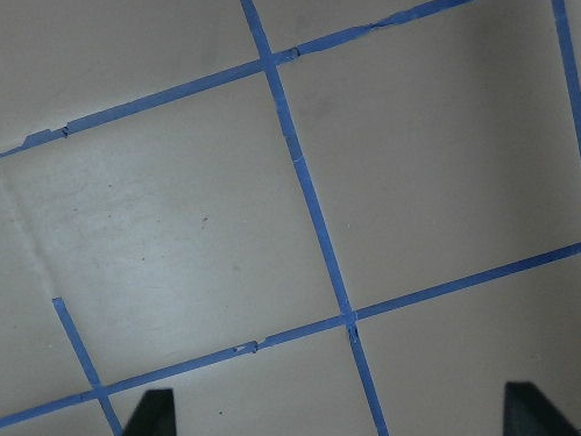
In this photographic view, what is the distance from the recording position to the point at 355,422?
0.534 meters

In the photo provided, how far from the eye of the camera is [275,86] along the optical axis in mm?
444

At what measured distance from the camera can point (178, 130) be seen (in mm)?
453

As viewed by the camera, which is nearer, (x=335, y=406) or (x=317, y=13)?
(x=317, y=13)

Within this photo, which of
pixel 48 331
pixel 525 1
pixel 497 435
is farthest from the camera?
pixel 497 435

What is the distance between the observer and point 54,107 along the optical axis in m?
0.447

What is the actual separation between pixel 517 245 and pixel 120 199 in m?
0.355

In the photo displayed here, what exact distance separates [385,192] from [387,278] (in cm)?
8.1

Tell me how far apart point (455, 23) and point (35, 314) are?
0.448m

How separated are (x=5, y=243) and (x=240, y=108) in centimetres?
24.1

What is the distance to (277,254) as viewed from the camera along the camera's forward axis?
48.4 cm

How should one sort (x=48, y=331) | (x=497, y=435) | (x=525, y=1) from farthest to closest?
(x=497, y=435), (x=48, y=331), (x=525, y=1)

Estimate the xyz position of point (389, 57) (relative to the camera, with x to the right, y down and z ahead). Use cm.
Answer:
(8.2, -13.2, 43.8)

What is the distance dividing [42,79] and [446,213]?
1.183 feet

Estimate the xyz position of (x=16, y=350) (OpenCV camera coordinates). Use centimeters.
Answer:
(-25.4, 12.3, 50.8)

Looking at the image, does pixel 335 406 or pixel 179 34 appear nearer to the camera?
pixel 179 34

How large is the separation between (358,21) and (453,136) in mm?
126

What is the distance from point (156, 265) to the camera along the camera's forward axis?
48.6 centimetres

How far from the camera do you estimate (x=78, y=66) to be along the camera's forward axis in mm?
438

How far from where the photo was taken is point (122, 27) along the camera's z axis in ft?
1.410

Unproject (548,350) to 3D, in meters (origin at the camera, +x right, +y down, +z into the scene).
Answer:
(0.247, 0.127, 0.514)

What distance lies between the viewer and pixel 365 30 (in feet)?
1.417
